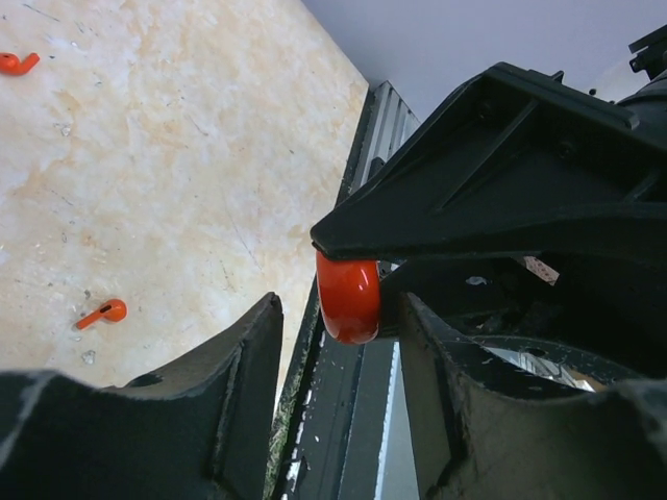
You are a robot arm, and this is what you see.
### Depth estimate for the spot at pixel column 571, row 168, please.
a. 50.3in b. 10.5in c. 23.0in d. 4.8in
d

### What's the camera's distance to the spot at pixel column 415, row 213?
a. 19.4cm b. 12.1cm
b

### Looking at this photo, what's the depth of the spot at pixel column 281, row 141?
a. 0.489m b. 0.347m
a

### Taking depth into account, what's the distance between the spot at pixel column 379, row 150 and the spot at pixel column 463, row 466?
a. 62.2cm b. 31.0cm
a

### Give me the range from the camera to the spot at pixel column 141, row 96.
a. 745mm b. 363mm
b

